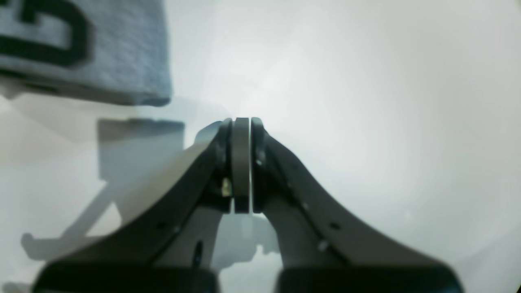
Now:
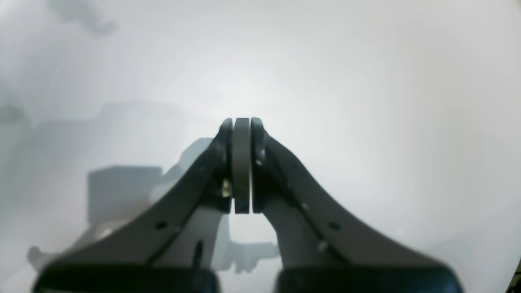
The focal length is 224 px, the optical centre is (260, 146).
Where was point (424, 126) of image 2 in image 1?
[487, 121]
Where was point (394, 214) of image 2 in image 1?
[433, 226]
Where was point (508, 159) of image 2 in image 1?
out of view
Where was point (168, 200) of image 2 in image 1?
on the gripper
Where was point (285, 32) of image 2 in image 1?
out of view
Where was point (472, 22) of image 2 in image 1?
out of view
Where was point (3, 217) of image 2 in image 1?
out of view
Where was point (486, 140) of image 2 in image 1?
out of view
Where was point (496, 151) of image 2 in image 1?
out of view
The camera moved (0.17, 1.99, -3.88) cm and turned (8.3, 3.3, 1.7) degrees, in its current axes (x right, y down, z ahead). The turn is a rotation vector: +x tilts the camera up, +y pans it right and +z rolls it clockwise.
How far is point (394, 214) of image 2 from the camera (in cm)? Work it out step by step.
In image 1: (433, 226)
Lens distortion: small
Without the rotation = (433, 226) rotated by (-8.3, -3.3, -1.7) degrees = (426, 255)
Parallax in y = 255 - 214 = 41 px
Pixels from centre = 255 - 146 = 109 px
Depth = (focal length × move down - pixels from centre × move ahead) / parallax = (224 × 1.99 - 109 × (-3.88)) / 41 = (445.76 - (-422.92)) / 41 = 868.68 / 41 = 21.2 cm
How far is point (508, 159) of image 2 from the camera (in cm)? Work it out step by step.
In image 1: out of view, so can't triangulate
Depth ≈ 25.4 cm
